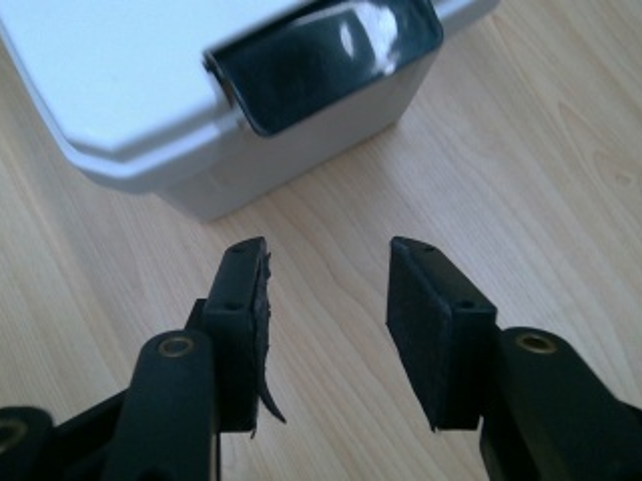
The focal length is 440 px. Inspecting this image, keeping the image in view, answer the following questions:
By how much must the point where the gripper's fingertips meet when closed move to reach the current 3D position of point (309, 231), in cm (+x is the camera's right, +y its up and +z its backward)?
(-0.9, 1.2, -16.1)

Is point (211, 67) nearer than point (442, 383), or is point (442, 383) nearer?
point (442, 383)

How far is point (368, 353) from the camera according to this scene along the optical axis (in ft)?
0.860

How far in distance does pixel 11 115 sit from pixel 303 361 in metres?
0.256

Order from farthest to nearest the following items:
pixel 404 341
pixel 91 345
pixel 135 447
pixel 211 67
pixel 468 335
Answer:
pixel 91 345, pixel 211 67, pixel 404 341, pixel 468 335, pixel 135 447

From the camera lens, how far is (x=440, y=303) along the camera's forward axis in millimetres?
75

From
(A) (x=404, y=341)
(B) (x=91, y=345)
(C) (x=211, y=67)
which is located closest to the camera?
(A) (x=404, y=341)

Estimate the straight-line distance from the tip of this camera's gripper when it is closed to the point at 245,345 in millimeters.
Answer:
43

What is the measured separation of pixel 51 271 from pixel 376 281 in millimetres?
204

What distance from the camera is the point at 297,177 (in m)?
0.279

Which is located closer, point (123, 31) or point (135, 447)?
point (135, 447)

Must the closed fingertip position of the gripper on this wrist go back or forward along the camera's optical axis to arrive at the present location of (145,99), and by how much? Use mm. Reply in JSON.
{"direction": "forward", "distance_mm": 20}

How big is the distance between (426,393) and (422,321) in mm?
13

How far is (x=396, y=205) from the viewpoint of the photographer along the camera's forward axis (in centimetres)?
27.8

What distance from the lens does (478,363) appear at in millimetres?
74

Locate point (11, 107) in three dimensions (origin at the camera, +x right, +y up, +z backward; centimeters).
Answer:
(-21.2, 9.1, -28.2)

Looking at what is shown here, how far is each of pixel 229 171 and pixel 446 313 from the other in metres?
0.157

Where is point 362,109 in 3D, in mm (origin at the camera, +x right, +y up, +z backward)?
(21, 67, -224)

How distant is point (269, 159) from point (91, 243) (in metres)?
0.135

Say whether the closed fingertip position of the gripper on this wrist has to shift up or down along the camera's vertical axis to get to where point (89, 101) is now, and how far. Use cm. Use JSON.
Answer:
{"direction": "up", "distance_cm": 5.0}

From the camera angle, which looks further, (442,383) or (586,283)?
(586,283)

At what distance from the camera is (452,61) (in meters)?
0.296

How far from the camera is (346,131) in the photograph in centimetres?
24.3

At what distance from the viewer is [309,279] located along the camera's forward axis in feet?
0.881

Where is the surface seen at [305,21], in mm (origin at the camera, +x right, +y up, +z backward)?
(-5, 69, -137)

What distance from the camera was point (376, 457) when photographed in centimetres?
25.2

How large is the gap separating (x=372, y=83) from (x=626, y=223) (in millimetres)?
224
